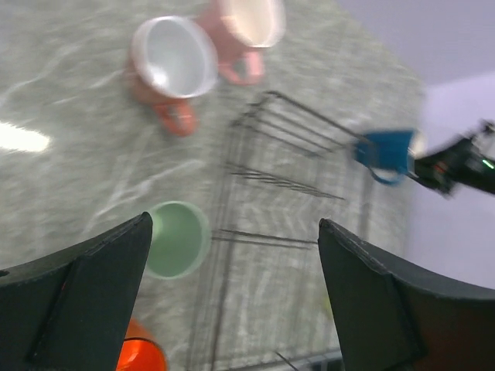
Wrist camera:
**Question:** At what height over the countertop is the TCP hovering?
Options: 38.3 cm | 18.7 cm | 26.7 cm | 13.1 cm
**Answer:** 26.7 cm

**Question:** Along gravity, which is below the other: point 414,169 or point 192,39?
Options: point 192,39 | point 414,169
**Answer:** point 192,39

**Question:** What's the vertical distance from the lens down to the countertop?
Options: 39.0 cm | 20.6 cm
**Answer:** 39.0 cm

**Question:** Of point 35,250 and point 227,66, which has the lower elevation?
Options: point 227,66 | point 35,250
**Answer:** point 35,250

